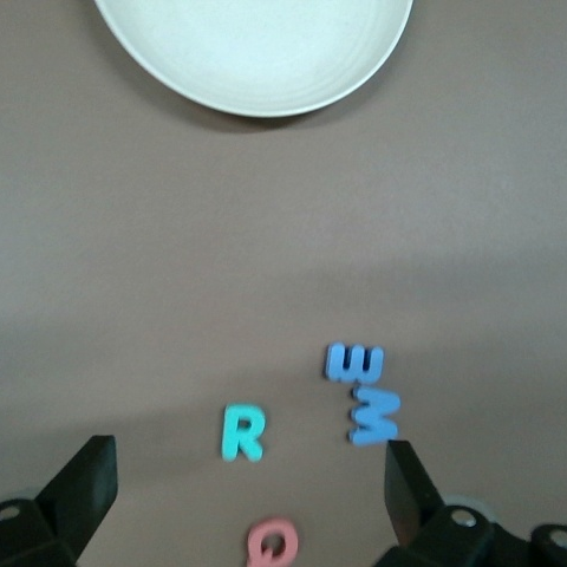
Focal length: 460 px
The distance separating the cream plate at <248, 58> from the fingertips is 9.5 inches.
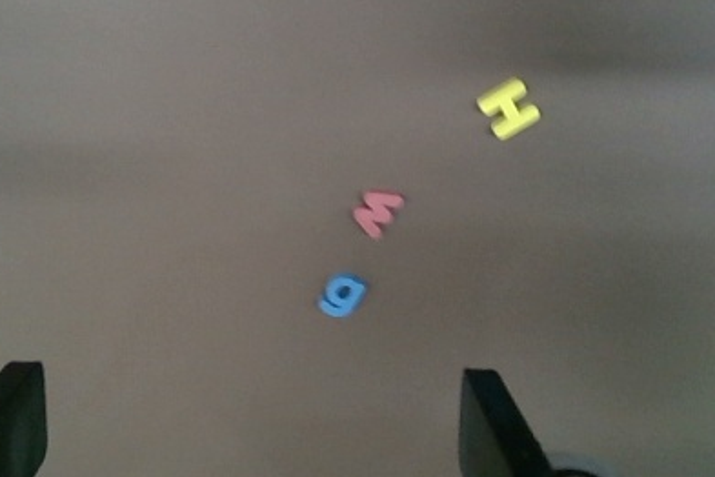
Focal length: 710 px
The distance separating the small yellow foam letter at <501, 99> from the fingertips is 13.6 inches.
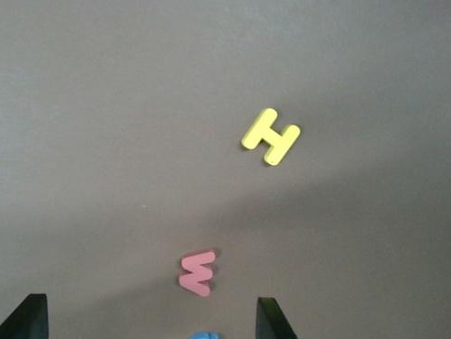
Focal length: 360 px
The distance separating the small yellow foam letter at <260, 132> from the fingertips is 5.7 inches.
